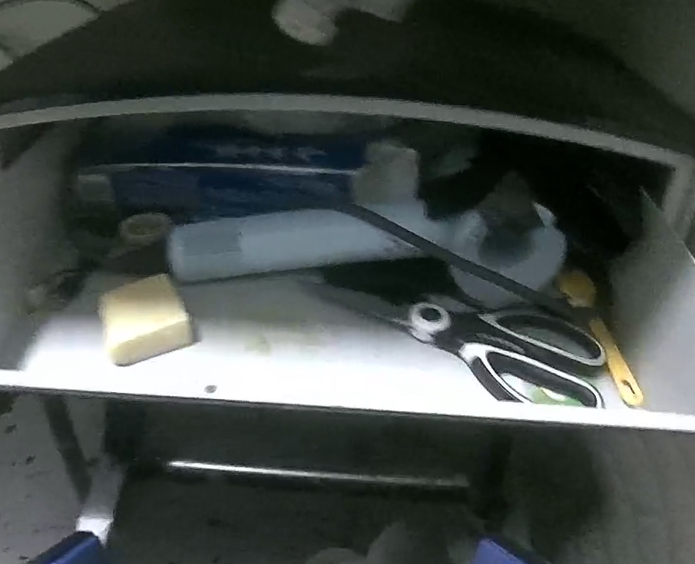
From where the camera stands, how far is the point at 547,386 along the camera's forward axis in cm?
33.3

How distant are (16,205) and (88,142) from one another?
0.088 metres

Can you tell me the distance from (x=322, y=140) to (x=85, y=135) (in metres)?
0.186

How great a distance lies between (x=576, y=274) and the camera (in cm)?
39.3

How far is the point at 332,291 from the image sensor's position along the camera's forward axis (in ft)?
1.270

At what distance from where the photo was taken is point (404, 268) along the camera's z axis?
39.9cm

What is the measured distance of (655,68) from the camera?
1.255 ft

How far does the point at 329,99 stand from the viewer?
28.3cm

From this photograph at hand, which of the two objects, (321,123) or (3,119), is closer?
(3,119)

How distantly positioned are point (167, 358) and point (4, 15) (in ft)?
1.833

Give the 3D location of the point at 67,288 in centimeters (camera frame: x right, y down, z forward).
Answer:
(-19.5, -0.2, 36.7)

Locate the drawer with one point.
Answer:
(296, 400)

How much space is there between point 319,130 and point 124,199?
0.146m

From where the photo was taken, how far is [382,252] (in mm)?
376

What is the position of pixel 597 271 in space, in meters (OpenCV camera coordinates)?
(0.186, -0.015, 0.398)

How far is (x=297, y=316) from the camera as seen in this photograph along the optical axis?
37.0cm
